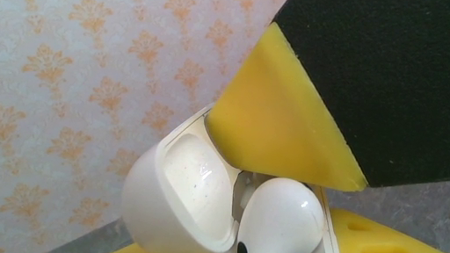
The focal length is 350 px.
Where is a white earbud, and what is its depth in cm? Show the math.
Position in the image: (282, 226)
Opposite edges: (242, 218), (318, 243)
Size in the image = √((318 − 242)² + (243 − 218)²) = 80 px
Real size ≈ 1.4 cm
Distance from the camera = focal length × real size ÷ size in the image = 350 × 1.4 ÷ 80 = 6.1 cm
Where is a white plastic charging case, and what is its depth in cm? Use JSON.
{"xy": [185, 196], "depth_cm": 5.6}
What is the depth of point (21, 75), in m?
0.461
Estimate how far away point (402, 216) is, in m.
0.575
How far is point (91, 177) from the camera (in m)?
0.555
